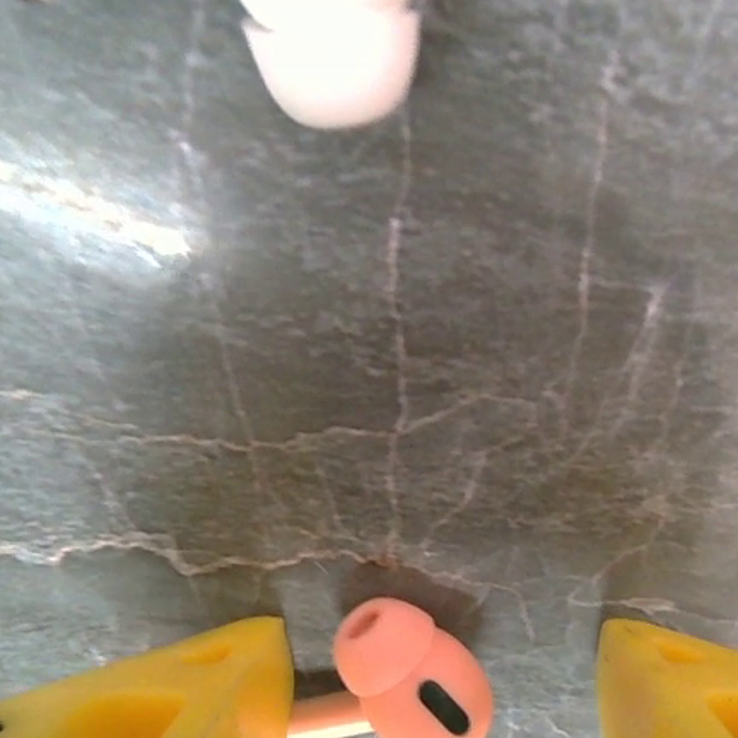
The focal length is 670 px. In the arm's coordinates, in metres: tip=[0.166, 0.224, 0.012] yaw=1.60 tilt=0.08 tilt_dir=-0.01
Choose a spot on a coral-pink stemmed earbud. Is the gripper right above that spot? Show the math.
Coral-pink stemmed earbud: pixel (412, 680)
Where the gripper would land: (446, 648)
Error right in the picture ≈ -0.004 m
Error up in the picture ≈ 0.005 m (measured in the arm's xy plane; from this camera angle, the point appears below the landing spot)
Picture right, in the arm's axes = (cos(yaw), sin(yaw)) = (cos(1.60), sin(1.60)) = (-0.029, 1.000)
Picture up, in the arm's axes = (-sin(yaw), cos(yaw)) = (-1.000, -0.029)
Move = error right × picture right + error up × picture up = -0.004 × (-0.029, 1.000) + 0.005 × (-1.000, -0.029) = (-0.005, -0.004) m
New position = tip + move = (0.166, 0.224) + (-0.005, -0.004) = (0.161, 0.220) m
Length of the move = √((-0.005)² + (-0.004)²) = 0.006 m
Lined up (within 0.02 m)? 0.006 < 0.02, so yes
